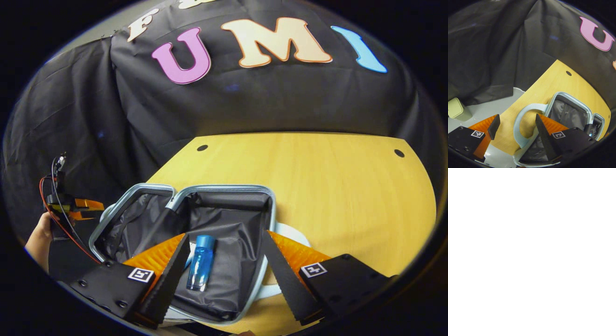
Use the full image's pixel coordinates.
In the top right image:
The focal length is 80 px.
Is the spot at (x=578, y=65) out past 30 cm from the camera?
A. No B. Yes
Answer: B.
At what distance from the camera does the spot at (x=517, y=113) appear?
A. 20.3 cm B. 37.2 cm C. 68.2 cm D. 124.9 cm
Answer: A.
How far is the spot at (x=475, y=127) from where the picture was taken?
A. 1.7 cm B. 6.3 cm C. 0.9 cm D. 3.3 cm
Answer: B.
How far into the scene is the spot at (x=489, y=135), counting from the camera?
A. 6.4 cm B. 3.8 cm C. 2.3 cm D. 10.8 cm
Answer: A.
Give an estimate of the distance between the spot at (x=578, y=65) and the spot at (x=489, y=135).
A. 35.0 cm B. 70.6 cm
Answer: B.
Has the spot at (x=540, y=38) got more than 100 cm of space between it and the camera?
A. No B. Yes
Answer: A.
